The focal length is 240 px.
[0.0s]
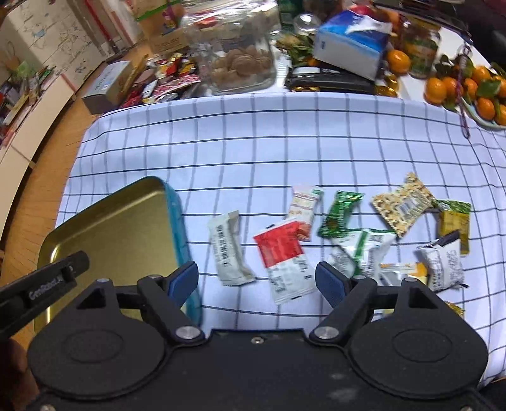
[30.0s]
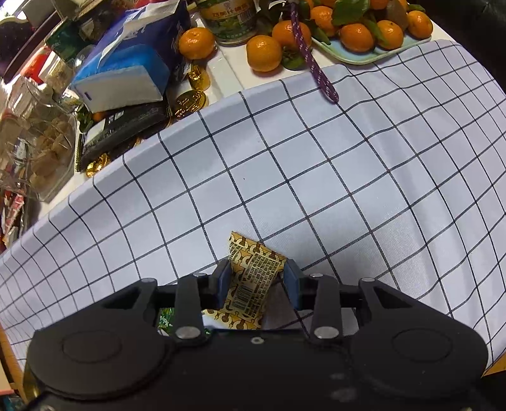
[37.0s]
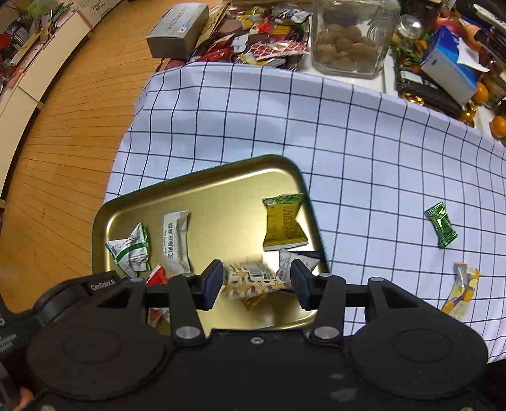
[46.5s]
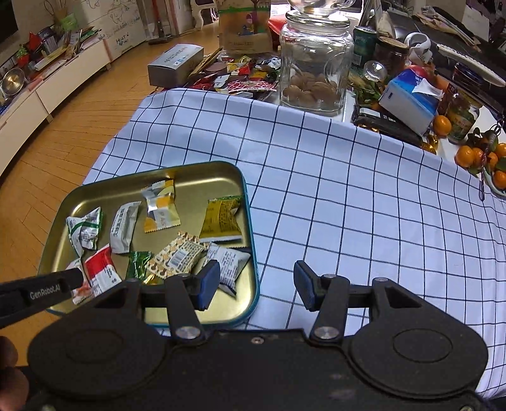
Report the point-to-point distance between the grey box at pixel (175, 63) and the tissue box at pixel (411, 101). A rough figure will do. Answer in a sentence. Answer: The straight-line distance between the grey box at pixel (175, 63) and the tissue box at pixel (411, 101) is 46 cm.
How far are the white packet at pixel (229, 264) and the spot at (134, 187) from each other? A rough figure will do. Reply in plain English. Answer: Straight-line distance, the white packet at pixel (229, 264) to the spot at (134, 187): 20 cm.
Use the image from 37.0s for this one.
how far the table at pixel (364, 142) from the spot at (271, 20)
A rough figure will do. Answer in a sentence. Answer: The distance separating the table at pixel (364, 142) and the spot at (271, 20) is roughly 29 cm.
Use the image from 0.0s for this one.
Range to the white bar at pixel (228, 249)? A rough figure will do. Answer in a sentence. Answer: Along the camera's viewing axis, the white bar at pixel (228, 249) is 23 cm out.
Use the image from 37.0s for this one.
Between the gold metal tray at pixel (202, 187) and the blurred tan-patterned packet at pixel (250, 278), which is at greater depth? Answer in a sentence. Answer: Of the pair the gold metal tray at pixel (202, 187) and the blurred tan-patterned packet at pixel (250, 278), the one farther out is the gold metal tray.
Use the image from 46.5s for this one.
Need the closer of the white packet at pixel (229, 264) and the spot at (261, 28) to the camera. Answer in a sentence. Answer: For the white packet at pixel (229, 264) versus the spot at (261, 28), closer to the camera is the white packet at pixel (229, 264).
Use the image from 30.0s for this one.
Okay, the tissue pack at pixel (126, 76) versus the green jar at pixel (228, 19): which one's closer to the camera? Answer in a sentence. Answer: Of the tissue pack at pixel (126, 76) and the green jar at pixel (228, 19), nearest the camera position is the tissue pack.
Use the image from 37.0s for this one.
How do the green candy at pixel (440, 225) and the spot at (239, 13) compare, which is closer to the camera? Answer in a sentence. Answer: Of the green candy at pixel (440, 225) and the spot at (239, 13), the lower depth value goes to the green candy at pixel (440, 225).
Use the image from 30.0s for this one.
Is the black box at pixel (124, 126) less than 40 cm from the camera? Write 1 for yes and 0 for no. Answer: 1
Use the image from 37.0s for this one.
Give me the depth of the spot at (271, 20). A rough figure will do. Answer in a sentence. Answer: Measured from the camera, the spot at (271, 20) is 34 cm away.
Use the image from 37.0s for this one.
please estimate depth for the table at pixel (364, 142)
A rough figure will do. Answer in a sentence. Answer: The table at pixel (364, 142) has a depth from the camera of 29 cm.
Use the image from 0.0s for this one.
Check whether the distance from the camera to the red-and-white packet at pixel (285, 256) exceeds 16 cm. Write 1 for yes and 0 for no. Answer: 1
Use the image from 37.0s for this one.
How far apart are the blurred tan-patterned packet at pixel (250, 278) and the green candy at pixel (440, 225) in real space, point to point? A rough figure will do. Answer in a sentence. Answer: The blurred tan-patterned packet at pixel (250, 278) and the green candy at pixel (440, 225) are 26 cm apart.
